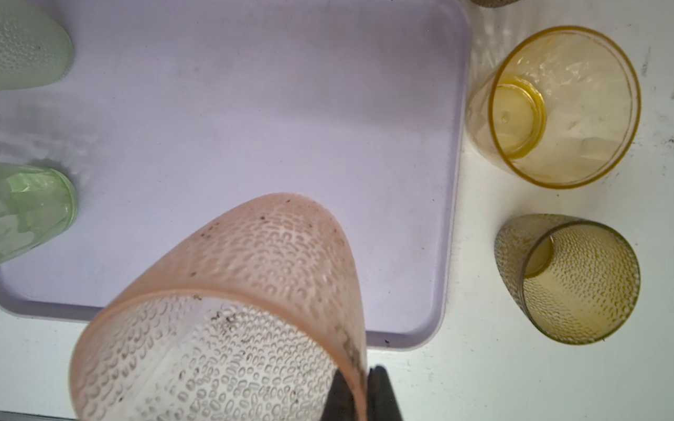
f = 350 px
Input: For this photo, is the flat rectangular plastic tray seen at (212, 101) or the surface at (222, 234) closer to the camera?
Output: surface at (222, 234)
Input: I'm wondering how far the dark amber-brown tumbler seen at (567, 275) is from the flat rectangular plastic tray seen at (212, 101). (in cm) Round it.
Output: 30
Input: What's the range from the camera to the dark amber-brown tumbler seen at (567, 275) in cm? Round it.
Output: 26
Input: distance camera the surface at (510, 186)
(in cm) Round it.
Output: 28
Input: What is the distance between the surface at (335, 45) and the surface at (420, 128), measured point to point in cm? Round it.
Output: 9
